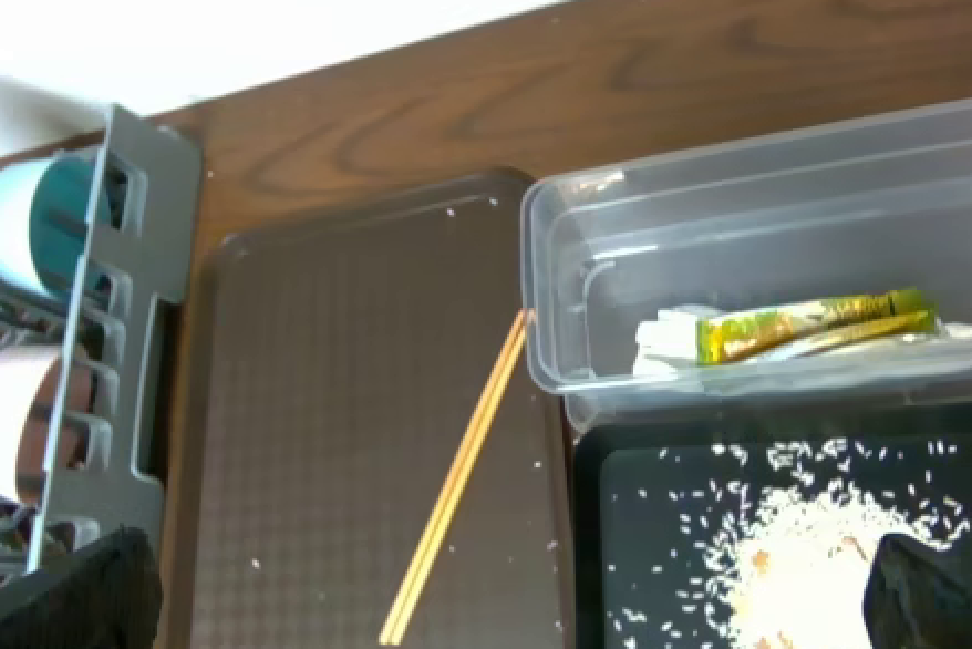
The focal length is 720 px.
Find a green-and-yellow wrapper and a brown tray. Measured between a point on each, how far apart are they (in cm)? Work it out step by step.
Green-and-yellow wrapper: pixel (738, 335), depth ≈ 42.8 cm
Brown tray: pixel (355, 315), depth ≈ 55.8 cm
Gap in the image plane ≈ 25.5 cm
Depth gap = 55.8 − 42.8 = 13.0 cm
Total distance = √(gap in the image plane² + depth gap²) = √(25.5² + 13.0²) = 28.6 cm
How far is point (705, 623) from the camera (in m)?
0.41
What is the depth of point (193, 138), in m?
0.68
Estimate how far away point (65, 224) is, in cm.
55.3
